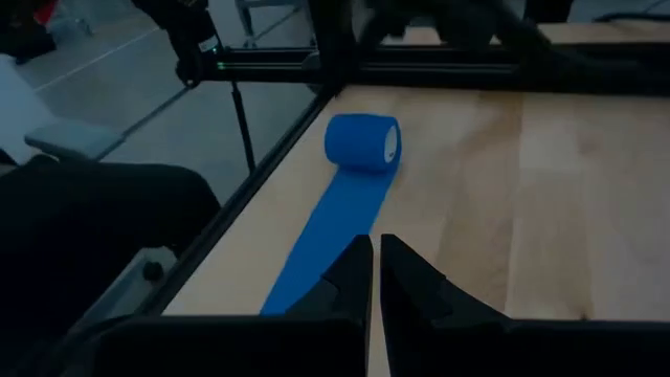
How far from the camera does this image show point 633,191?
0.231 metres

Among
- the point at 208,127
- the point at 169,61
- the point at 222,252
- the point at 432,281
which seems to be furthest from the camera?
the point at 169,61

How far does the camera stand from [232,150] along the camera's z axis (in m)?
1.775

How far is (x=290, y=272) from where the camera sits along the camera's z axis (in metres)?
0.233

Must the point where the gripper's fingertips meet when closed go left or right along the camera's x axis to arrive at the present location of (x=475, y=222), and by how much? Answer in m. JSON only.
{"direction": "right", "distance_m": 0.086}

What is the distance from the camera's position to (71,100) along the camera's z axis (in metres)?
2.720

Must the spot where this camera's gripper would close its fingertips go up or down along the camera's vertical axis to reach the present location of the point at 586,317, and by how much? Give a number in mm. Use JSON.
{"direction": "down", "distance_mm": 49}

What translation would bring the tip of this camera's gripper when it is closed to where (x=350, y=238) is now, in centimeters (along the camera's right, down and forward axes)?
(-0.2, 1.6, 13.7)

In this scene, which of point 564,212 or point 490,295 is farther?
point 564,212

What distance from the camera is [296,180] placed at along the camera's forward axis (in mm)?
306

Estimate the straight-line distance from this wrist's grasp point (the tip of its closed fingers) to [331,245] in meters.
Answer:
0.138

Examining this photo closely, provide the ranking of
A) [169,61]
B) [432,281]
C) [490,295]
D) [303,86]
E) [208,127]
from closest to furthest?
[432,281]
[490,295]
[303,86]
[208,127]
[169,61]

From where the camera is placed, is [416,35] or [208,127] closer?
[416,35]

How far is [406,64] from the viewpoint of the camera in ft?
1.330

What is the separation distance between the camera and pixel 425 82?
38.5 centimetres

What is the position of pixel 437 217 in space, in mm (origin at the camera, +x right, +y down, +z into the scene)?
(72, 19, 246)

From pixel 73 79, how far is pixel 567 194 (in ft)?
13.134

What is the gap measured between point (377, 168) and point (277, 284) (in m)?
0.123

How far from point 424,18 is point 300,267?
200mm

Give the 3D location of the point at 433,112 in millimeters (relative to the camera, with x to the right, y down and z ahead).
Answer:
(98, -79, 346)

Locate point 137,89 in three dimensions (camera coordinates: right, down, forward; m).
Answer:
(-1.576, -0.794, 2.644)

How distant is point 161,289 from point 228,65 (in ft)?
1.258

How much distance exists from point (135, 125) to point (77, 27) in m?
3.006

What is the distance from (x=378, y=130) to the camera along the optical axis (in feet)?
0.892

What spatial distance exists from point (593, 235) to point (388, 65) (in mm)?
285

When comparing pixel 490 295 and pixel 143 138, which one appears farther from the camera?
pixel 143 138

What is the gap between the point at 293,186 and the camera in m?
0.300
